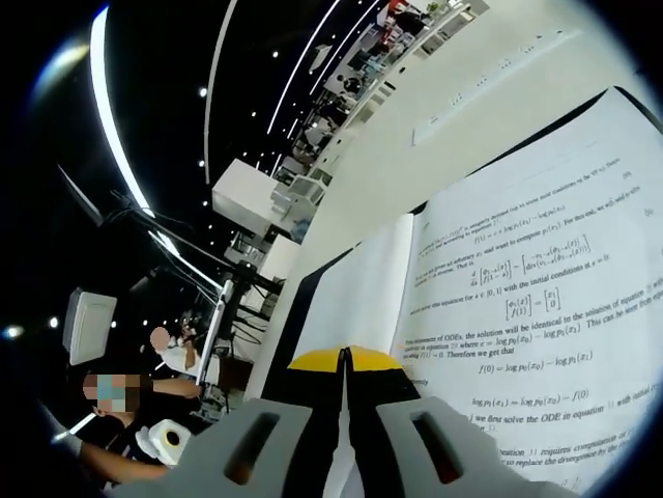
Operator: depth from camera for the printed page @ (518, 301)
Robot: 5.5 cm
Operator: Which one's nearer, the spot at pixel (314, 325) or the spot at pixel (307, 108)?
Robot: the spot at pixel (314, 325)
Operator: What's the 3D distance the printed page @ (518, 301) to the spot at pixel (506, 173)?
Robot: 6.5 cm
